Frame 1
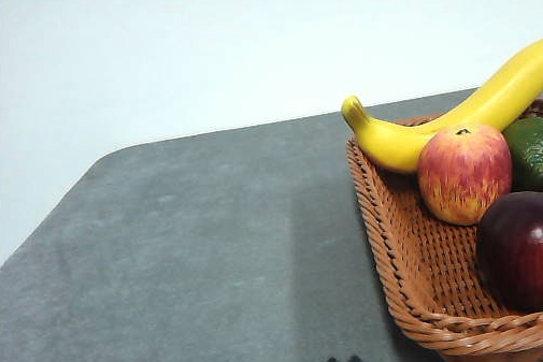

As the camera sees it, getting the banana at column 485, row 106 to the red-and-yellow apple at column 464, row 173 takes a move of 0.03 m left, 0.07 m down and 0.06 m back.
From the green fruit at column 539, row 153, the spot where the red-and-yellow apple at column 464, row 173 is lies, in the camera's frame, 0.06 m left, 0.02 m down and 0.02 m back.
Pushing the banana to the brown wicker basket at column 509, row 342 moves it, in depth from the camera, closer
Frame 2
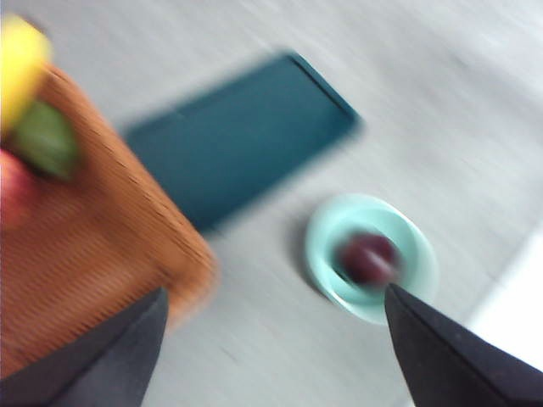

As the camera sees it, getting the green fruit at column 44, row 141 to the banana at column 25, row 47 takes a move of 0.01 m left, 0.08 m up and 0.02 m back.
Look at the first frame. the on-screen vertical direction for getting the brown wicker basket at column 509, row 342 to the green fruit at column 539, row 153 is up
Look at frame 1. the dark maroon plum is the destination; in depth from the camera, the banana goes closer
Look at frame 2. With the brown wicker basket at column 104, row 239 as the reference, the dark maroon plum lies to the right in the picture.
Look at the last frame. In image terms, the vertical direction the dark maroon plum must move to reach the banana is up.
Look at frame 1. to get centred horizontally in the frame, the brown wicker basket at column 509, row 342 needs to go left.
